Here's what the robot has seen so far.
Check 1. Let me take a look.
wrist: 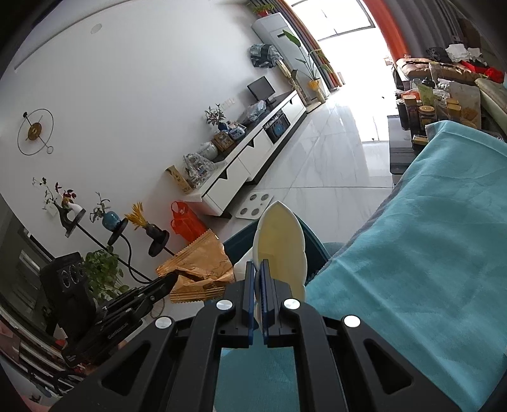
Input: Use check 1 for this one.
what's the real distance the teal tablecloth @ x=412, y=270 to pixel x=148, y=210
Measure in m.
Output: 1.70 m.
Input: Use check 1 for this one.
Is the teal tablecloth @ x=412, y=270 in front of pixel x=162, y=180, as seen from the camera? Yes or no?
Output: Yes.
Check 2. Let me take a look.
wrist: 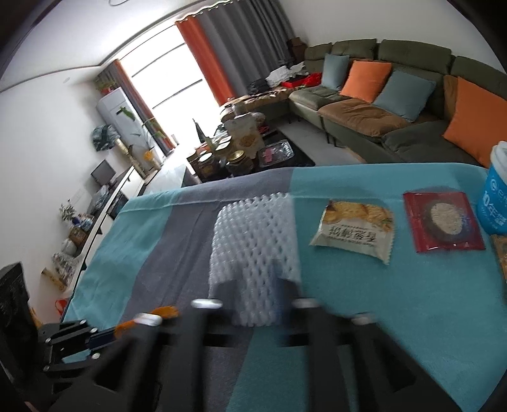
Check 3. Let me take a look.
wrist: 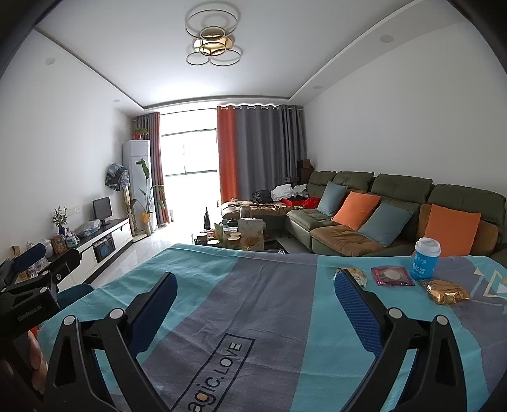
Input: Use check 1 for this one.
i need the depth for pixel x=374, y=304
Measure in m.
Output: 0.11 m.
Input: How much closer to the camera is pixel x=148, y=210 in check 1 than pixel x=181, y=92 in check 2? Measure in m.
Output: 1.31 m.
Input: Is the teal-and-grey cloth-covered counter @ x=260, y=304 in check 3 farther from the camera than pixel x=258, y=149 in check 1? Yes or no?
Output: No.
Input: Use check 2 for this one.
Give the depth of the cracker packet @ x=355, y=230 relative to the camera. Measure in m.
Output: 0.13 m.
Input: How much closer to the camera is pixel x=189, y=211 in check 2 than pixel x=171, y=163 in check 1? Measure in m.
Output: 1.33 m.
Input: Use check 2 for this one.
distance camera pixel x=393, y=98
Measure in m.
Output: 0.80 m.
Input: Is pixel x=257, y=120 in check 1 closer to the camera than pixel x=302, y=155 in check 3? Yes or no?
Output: Yes.
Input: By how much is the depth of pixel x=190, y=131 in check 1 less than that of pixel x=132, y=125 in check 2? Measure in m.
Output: 0.76 m.
